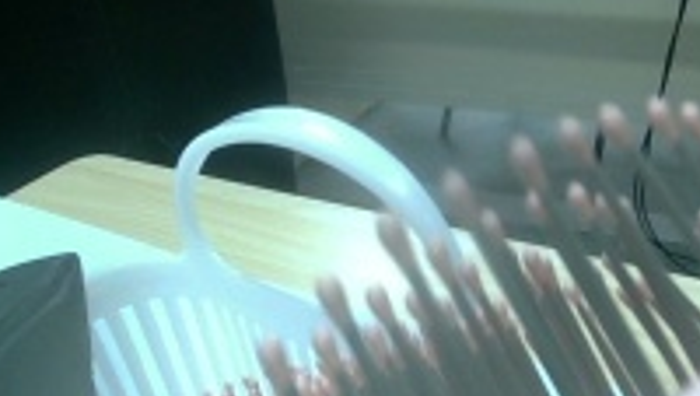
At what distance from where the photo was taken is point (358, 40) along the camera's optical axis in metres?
1.622

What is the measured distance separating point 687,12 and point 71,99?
43.93 inches

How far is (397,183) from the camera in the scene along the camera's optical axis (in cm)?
13.1

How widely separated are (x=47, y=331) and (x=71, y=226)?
0.378m

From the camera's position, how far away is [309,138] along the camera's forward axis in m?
0.143

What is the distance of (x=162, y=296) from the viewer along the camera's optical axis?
20.2 centimetres

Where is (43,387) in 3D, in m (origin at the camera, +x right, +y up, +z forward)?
(-0.032, -0.020, 0.078)

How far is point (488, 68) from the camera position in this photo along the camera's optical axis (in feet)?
4.857

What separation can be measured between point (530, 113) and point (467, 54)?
16.9cm

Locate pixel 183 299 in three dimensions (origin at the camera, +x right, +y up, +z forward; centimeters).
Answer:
(-4.4, -2.7, 20.2)

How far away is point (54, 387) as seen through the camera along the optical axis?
0.265 feet

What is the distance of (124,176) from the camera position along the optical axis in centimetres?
53.6

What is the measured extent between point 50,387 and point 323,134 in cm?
7.6

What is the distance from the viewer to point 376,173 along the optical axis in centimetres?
13.2

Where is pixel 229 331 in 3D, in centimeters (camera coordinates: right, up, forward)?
(-3.2, -3.5, 20.1)

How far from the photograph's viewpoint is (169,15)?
1387mm

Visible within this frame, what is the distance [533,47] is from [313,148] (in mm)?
1341

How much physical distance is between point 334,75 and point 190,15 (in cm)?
42.9
